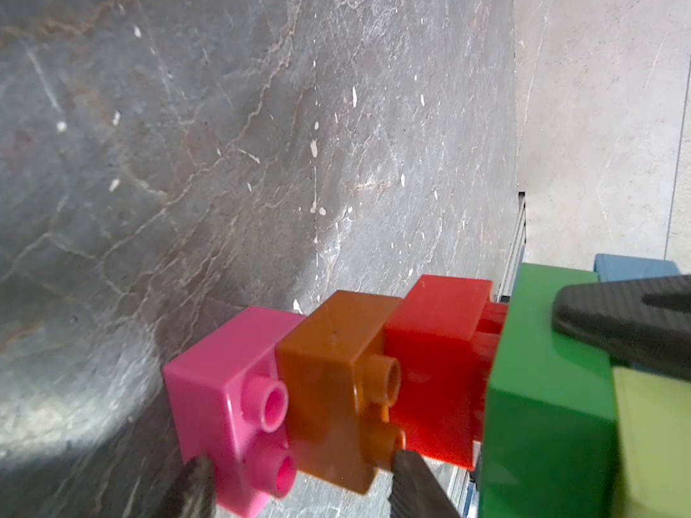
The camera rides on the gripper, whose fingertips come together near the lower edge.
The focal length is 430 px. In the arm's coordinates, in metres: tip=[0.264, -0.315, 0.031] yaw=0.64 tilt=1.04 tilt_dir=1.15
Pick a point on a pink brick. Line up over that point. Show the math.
Pink brick: at (222, 383)
Spot straight below the gripper: (301, 483)
Offset right in the picture ≈ -0.019 m
Offset up in the picture ≈ 0.026 m
Picture right, in the arm's axes = (cos(yaw), sin(yaw)) = (cos(0.64), sin(0.64)) = (0.802, 0.597)
Picture up, in the arm's axes = (-sin(yaw), cos(yaw)) = (-0.597, 0.802)
Move = offset right * picture right + offset up * picture up = -0.019 * (0.802, 0.597) + 0.026 * (-0.597, 0.802) = (-0.031, 0.010) m
New position = tip + move = (0.264, -0.315) + (-0.031, 0.010) = (0.233, -0.305) m
Length of the move = sqrt((-0.031)^2 + 0.010^2) = 0.033 m
Lined up before moving (within 0.02 m)? 0.033 >= 0.02, so no
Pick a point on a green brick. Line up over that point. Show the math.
Green brick: at (561, 367)
Spot straight below the gripper: (301, 483)
Offset right in the picture ≈ 0.010 m
Offset up in the picture ≈ 0.030 m
Picture right, in the arm's axes = (cos(yaw), sin(yaw)) = (cos(0.64), sin(0.64)) = (0.802, 0.597)
Picture up, in the arm's axes = (-sin(yaw), cos(yaw)) = (-0.597, 0.802)
Move = offset right * picture right + offset up * picture up = 0.010 * (0.802, 0.597) + 0.030 * (-0.597, 0.802) = (-0.010, 0.030) m
New position = tip + move = (0.264, -0.315) + (-0.010, 0.030) = (0.254, -0.285) m
Length of the move = sqrt((-0.010)^2 + 0.030^2) = 0.032 m
Lined up before moving (within 0.02 m)? 0.032 >= 0.02, so no
